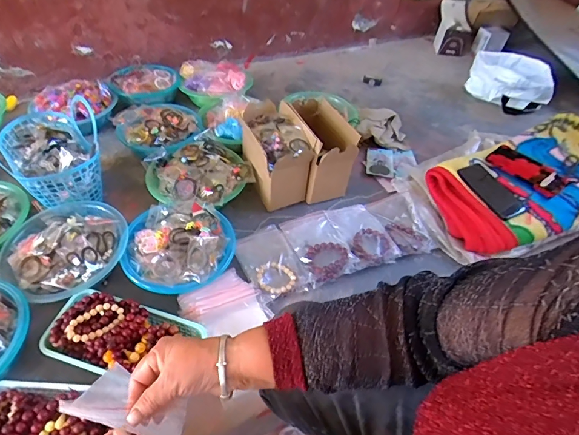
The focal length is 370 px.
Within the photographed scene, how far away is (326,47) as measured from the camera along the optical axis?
5.417 feet

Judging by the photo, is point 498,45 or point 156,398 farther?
point 498,45

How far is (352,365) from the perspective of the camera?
0.367 metres

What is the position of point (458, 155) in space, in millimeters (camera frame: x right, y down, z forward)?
(472, -175, 1063)

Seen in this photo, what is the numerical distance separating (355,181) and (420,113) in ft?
1.516

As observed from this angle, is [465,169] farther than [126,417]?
Yes

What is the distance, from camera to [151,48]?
1283 mm

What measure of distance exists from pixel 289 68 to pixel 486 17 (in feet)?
2.914

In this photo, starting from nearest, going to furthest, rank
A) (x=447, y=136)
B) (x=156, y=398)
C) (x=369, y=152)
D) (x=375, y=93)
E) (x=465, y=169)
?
(x=156, y=398)
(x=465, y=169)
(x=369, y=152)
(x=447, y=136)
(x=375, y=93)

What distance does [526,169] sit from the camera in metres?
0.973

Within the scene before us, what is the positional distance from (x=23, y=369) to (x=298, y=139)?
694mm

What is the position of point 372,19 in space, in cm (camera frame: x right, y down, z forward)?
(36.0, -86.6, 165.1)

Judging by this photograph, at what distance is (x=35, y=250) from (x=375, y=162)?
868mm

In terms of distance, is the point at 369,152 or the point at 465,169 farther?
the point at 369,152

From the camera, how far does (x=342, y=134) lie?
3.097ft

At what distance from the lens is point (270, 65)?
58.66 inches

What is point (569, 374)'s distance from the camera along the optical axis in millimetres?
226

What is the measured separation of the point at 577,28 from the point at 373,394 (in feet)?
6.294

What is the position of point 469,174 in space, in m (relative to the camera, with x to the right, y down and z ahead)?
(0.450, -0.108, 0.954)

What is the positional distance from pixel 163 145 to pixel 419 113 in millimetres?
880

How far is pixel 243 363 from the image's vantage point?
0.354 meters

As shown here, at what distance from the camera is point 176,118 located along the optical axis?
1002mm

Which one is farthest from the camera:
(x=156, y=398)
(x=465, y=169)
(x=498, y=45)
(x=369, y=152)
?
(x=498, y=45)
